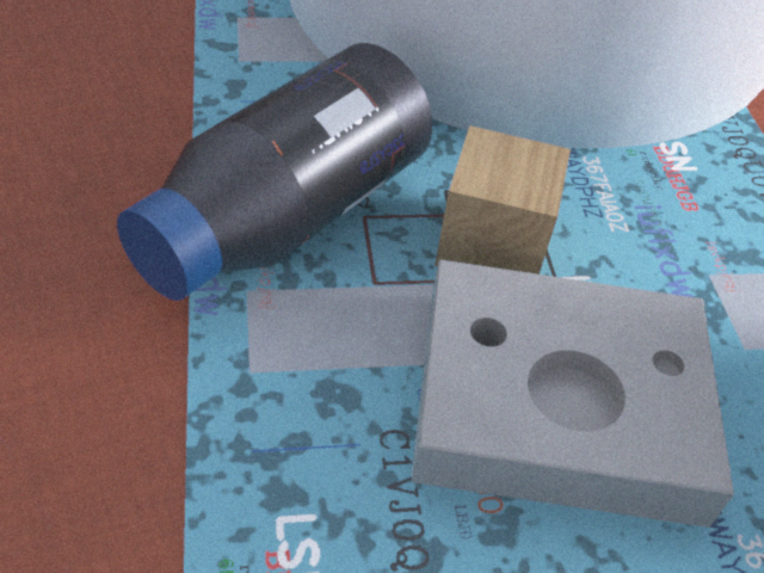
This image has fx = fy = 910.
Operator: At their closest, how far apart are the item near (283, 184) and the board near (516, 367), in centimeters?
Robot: 3.5 cm
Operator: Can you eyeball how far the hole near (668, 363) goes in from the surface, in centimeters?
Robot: 0.4 cm
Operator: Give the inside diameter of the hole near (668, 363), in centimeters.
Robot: 0.9 cm
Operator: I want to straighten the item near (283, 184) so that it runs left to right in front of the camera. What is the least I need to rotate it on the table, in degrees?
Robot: 50 degrees
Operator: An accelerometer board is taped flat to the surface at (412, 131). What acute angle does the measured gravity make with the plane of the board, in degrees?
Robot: 16 degrees
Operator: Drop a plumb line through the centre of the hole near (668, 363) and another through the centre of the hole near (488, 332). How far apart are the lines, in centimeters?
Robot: 5.1 cm
